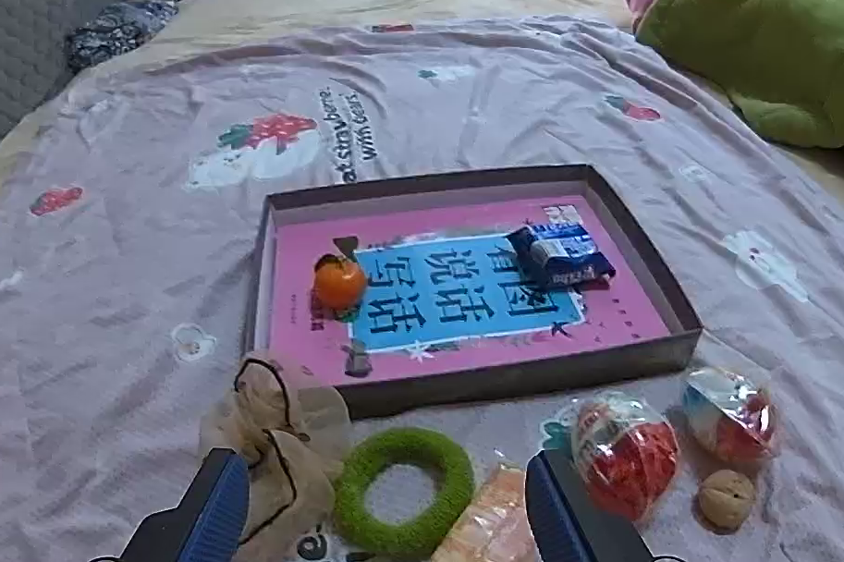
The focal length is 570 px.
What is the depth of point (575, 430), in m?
0.291
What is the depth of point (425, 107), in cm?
66.2
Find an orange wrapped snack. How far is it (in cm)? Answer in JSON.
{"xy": [483, 548], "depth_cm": 24.6}
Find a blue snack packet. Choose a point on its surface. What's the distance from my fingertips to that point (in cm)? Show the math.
Where the fingertips would meet: at (391, 461), depth ≈ 13.1 cm
Blue snack packet: at (561, 257), depth ≈ 40.7 cm
Ahead = object depth − fingertip depth = 40.7 − 13.1 = 27.6 cm
Right of the fingertips ≈ 12.4 cm
Down from the fingertips ≈ -7.5 cm
Total distance = √(ahead² + right² + down²) = √(27.6² + 12.4² + (-7.5)²) = 31.2 cm
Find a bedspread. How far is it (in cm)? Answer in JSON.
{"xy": [123, 418], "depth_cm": 34.4}
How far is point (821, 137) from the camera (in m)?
0.558
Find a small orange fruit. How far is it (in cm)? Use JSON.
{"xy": [338, 283], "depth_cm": 40.7}
